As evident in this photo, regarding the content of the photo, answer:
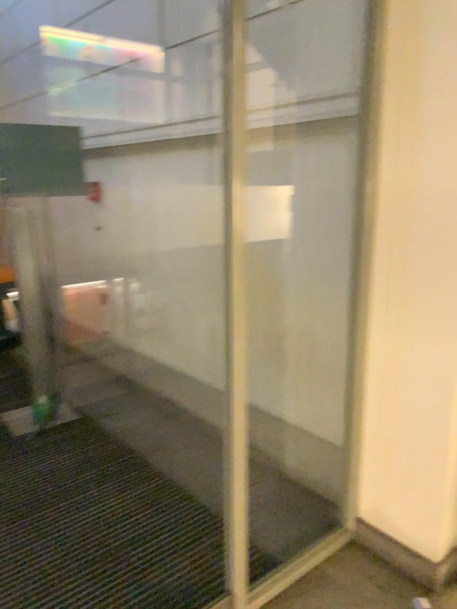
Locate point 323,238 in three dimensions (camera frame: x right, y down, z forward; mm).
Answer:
(431, -269, 2275)

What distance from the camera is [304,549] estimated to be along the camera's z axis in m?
2.03

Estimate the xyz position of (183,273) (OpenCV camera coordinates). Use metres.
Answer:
(-0.28, -0.15, 3.19)

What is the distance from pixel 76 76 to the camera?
3936 millimetres

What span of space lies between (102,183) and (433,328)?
2.83m

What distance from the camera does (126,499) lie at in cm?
243

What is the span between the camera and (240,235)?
148 cm

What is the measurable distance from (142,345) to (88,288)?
94 centimetres

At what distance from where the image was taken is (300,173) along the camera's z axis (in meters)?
2.33

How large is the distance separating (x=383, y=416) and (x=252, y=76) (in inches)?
65.4

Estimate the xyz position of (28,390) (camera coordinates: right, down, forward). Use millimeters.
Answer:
(-1465, 680, 3734)

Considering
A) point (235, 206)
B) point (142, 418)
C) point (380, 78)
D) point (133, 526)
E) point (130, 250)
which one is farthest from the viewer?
point (130, 250)

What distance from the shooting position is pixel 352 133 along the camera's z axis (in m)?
2.07

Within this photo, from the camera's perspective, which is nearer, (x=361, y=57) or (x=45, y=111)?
(x=361, y=57)

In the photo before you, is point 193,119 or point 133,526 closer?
point 133,526

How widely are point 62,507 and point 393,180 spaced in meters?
2.04

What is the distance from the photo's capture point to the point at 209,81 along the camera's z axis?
106 inches

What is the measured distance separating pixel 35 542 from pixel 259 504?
100 cm

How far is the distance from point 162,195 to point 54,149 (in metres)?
0.69

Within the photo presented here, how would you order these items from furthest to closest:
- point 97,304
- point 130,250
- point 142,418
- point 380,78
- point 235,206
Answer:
point 97,304, point 130,250, point 142,418, point 380,78, point 235,206

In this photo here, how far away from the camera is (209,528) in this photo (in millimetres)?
2217

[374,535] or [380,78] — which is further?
[374,535]

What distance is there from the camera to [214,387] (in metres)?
3.13
